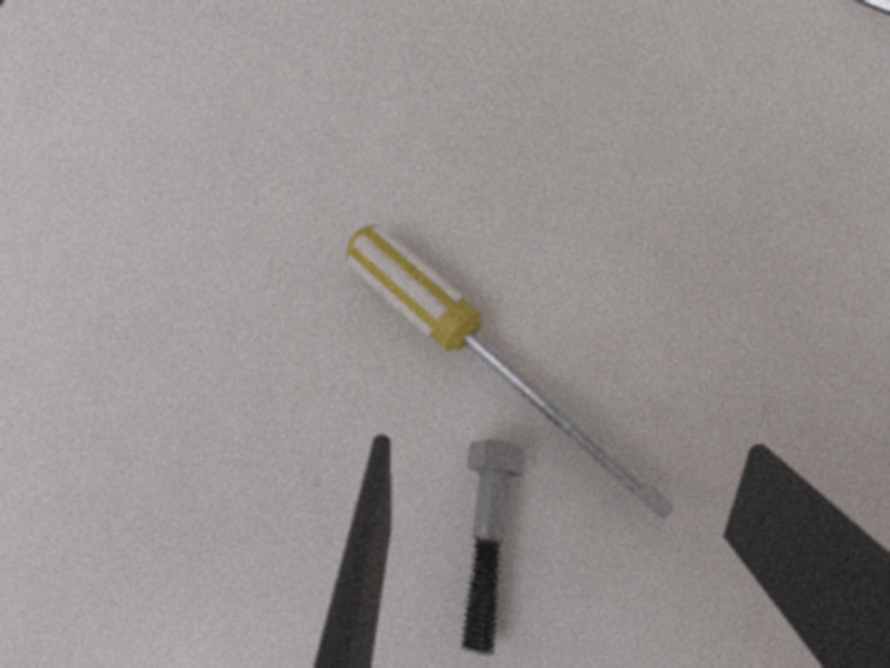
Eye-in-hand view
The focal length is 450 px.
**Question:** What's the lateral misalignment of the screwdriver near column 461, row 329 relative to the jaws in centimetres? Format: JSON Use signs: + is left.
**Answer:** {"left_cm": 1.6}

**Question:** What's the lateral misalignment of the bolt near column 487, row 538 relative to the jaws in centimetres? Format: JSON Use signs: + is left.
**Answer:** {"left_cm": 0.9}

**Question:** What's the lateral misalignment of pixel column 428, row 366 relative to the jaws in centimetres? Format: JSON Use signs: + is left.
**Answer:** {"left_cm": 2.7}

